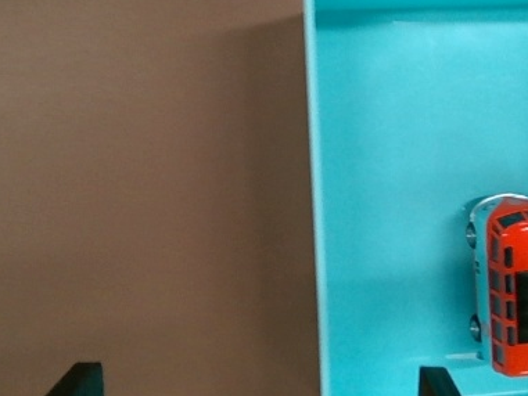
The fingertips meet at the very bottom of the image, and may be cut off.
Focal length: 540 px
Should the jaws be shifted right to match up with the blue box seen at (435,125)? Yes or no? yes
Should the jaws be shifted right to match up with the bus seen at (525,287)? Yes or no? yes
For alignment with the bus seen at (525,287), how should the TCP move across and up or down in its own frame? 16.0 centimeters right; 3.1 centimeters down
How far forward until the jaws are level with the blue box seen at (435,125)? 23.5 centimeters
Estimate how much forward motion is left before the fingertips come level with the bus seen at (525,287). 18.4 centimeters
